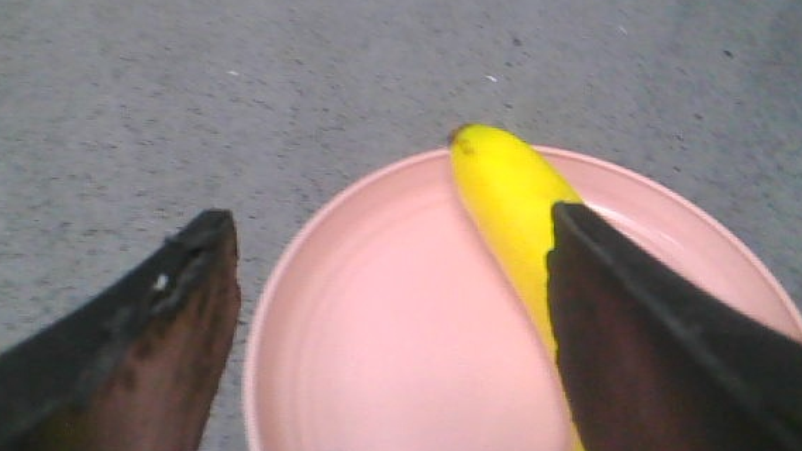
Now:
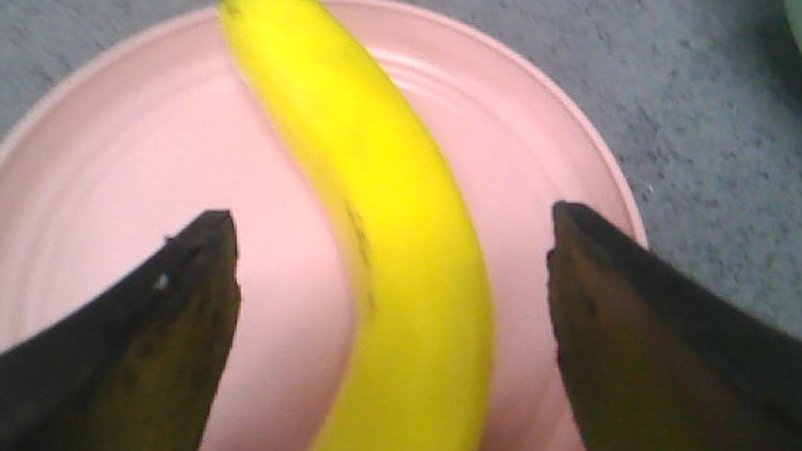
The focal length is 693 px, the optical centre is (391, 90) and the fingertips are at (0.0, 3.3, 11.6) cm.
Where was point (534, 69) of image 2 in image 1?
[713, 221]
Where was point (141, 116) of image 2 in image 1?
[381, 233]
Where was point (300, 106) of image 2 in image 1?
[528, 228]
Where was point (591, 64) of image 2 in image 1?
[763, 228]
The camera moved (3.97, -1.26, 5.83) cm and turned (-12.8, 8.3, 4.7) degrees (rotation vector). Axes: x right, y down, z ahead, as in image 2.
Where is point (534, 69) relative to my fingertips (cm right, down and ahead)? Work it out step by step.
Match in image 1: (713, 221)
Lens distortion: too large to triangulate
Estimated depth ≈ 23.9 cm
Right of the camera = (x - centre x) · depth / focal length = (534 - 391) · 23.9 / 693 = 4.9 cm
Down from the camera = (y - centre y) · depth / focal length = (69 - 90) · 23.9 / 693 = -0.7 cm
From the fingertips = (right, down, depth) - fingertips = (4.9, -0.7, 23.9) - (0.0, 3.3, 11.6) = (4.9, -4.0, 12.3) cm
Is that point where the fingertips would close? no
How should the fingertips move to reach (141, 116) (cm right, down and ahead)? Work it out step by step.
Match in image 1: (381, 233)
Lens distortion: small
Without the rotation = (381, 233) rotated by (12.8, -8.3, -4.7) degrees = (286, 81)
Parallax in x = 286 - 141 = 145 px
Pixels from centre = 286 - 391 = -105 px
Depth = (focal length · move right - pixels from centre · move ahead) / parallax = (693 · 3.97 - (-105) · 5.83) / 145 = (2751.21 - (-612.15)) / 145 = 3363.36 / 145 = 23.2 cm
Right of the camera = (x - centre x) · depth / focal length = (141 - 391) · 23.2 / 693 = -8.4 cm
Down from the camera = (y - centre y) · depth / focal length = (116 - 90) · 23.2 / 693 = 0.9 cm
From the fingertips = (right, down, depth) - fingertips = (-8.4, 0.9, 23.2) - (0.0, 3.3, 11.6) = (-8.4, -2.4, 11.6) cm
Is that point where the fingertips would close? no
